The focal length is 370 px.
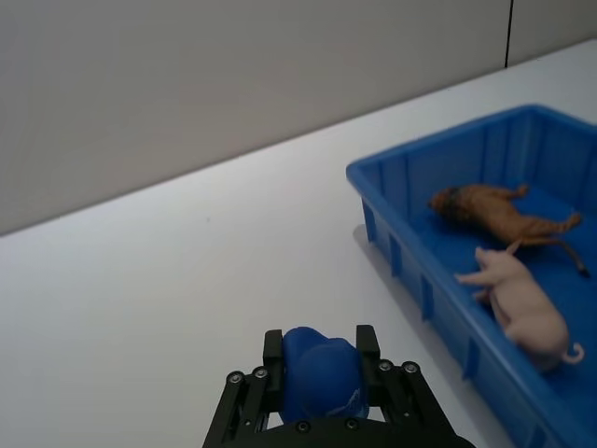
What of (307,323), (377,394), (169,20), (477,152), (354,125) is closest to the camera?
(377,394)

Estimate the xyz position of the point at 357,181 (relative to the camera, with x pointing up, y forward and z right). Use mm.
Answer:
(26, 262, 41)

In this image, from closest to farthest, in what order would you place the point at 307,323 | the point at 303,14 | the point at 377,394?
1. the point at 377,394
2. the point at 307,323
3. the point at 303,14

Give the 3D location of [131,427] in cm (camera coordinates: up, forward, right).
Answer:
(-12.6, 22.1, -10.2)

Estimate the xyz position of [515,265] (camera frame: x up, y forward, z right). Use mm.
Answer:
(-29, 224, 132)

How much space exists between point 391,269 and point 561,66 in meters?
0.483

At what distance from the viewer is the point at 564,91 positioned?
468 mm

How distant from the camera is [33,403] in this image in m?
0.247

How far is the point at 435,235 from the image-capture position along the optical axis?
29.6 centimetres

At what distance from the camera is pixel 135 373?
0.251 metres

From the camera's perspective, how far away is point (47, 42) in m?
0.388

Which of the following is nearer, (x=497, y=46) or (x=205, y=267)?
(x=205, y=267)

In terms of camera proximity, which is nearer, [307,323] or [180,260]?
[307,323]

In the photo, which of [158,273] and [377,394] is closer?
[377,394]

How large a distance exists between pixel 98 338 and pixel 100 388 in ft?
0.158

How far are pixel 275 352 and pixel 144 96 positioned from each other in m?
0.393

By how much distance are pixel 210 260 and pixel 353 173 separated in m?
0.153

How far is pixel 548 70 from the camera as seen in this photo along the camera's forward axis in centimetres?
53.1

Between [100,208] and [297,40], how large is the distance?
1.061ft

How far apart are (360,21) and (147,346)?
45.0 cm

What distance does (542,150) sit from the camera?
0.302 metres

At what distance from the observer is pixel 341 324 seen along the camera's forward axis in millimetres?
253

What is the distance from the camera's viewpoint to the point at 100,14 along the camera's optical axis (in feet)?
1.281
